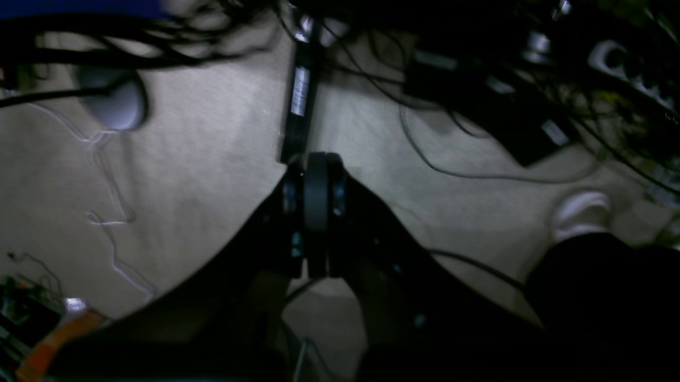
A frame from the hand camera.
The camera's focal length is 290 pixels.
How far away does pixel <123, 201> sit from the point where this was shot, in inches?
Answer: ~15.6 in
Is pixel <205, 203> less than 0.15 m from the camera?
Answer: no
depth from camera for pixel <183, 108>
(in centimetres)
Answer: ~32.2 cm
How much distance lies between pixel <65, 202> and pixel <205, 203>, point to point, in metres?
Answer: ~0.227 m
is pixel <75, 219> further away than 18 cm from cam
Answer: yes
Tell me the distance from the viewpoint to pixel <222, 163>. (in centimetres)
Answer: ~34.5 cm
